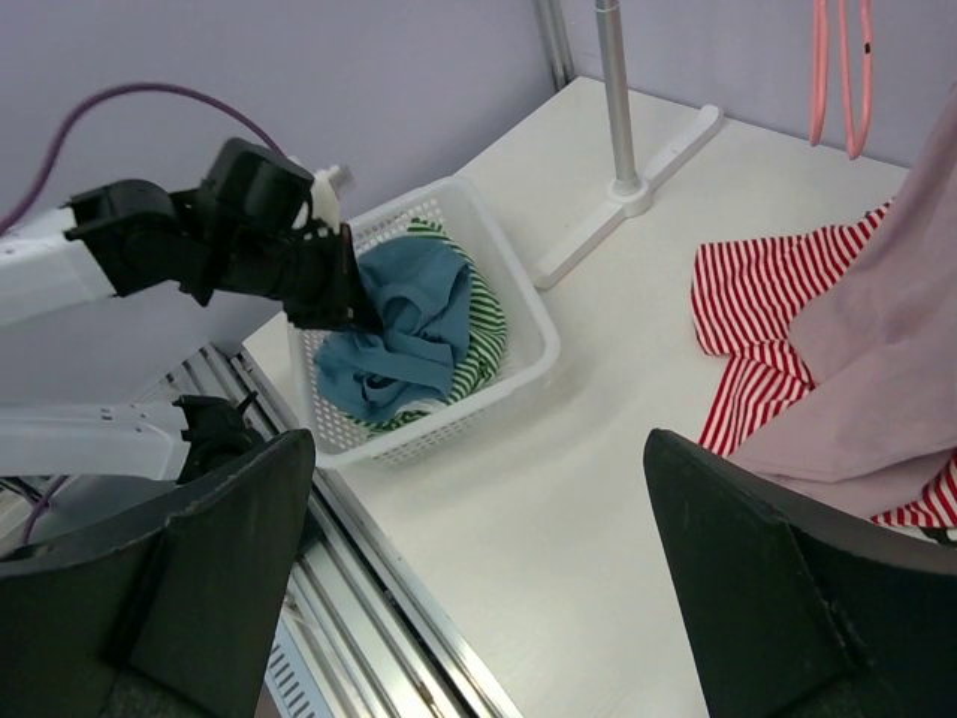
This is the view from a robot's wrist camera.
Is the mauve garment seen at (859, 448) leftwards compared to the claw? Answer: No
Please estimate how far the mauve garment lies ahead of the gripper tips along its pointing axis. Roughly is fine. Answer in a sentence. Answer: That'd be 0.16 meters.
